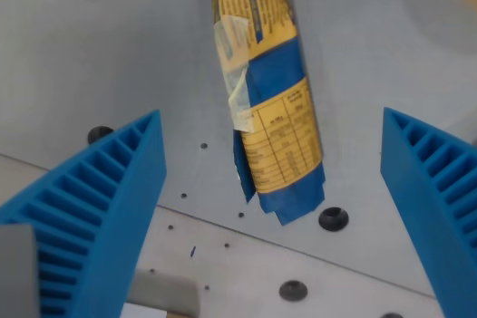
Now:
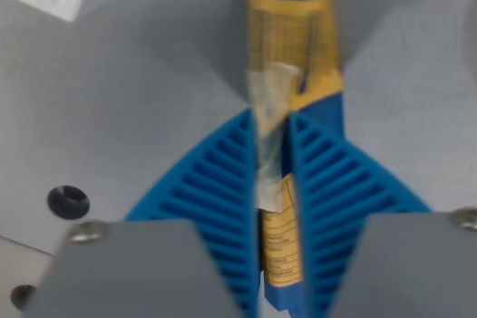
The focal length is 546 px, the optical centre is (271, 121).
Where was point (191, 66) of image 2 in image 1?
[191, 23]
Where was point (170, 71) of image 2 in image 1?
[175, 28]
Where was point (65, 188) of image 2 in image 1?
[100, 129]
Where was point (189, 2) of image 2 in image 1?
out of view
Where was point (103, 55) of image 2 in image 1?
[125, 19]
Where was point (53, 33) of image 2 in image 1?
[86, 5]
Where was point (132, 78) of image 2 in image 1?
[148, 36]
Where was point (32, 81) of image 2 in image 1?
[73, 42]
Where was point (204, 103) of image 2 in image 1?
[204, 52]
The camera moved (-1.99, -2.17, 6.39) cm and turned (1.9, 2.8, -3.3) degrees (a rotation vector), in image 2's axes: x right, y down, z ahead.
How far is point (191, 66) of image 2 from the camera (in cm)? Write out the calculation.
In image 1: (191, 23)
Lens distortion: small
Without the rotation = (191, 23) rotated by (-1.9, -2.8, 3.3) degrees = (169, 36)
Shift in y = 36 - 66 = -30 px
Pixels from centre = 36 - 121 = -85 px
Depth = (focal length · move down - pixels from centre · move ahead) / shift = (546 · (-2.17) - (-85) · 6.39) / (-30) = (-1184.82 - (-543.15)) / (-30) = -641.67 / (-30) = 21.4 cm
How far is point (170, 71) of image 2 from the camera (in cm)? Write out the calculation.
In image 1: (175, 28)
Lens distortion: small
Without the rotation = (175, 28) rotated by (-1.9, -2.8, 3.3) degrees = (153, 40)
Shift in y = 40 - 71 = -31 px
Pixels from centre = 40 - 121 = -81 px
Depth = (focal length · move down - pixels from centre · move ahead) / shift = (546 · (-2.17) - (-81) · 6.39) / (-31) = (-1184.82 - (-517.59)) / (-31) = -667.23 / (-31) = 21.5 cm
